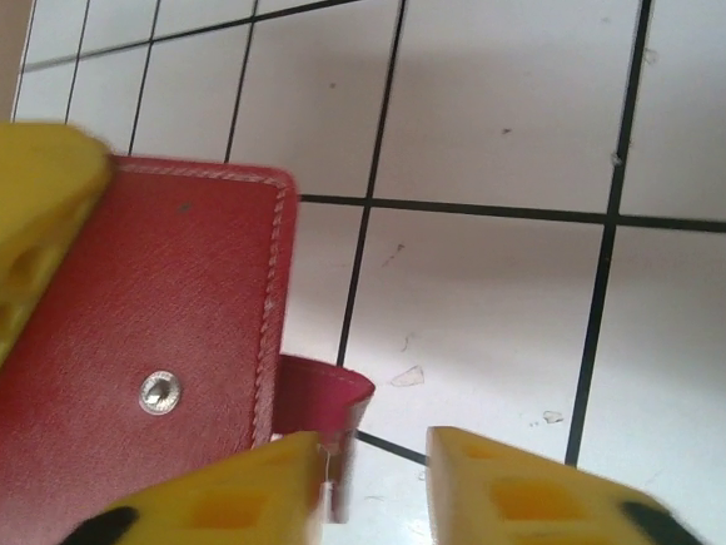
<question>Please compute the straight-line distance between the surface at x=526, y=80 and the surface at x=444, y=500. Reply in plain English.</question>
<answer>The direct distance between the surface at x=526, y=80 and the surface at x=444, y=500 works out to 6.4 in.</answer>
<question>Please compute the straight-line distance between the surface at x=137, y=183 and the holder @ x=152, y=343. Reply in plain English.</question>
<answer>The direct distance between the surface at x=137, y=183 and the holder @ x=152, y=343 works out to 1.4 in.</answer>
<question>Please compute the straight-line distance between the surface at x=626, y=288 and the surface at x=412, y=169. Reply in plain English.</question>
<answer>The direct distance between the surface at x=626, y=288 and the surface at x=412, y=169 works out to 3.8 in.</answer>
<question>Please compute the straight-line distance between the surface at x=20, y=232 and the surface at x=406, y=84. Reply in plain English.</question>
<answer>The direct distance between the surface at x=20, y=232 and the surface at x=406, y=84 works out to 6.6 in.</answer>
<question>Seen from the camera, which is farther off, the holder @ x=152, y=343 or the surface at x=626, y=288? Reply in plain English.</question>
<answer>For the holder @ x=152, y=343 versus the surface at x=626, y=288, the deeper object is the surface at x=626, y=288.</answer>
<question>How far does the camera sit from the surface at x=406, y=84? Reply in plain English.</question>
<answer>By my estimate, the surface at x=406, y=84 is 8.6 in from the camera.</answer>
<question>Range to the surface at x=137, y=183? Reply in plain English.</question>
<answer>The surface at x=137, y=183 lies at roughly 4.3 in from the camera.</answer>
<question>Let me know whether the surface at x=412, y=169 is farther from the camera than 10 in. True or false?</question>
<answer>false</answer>
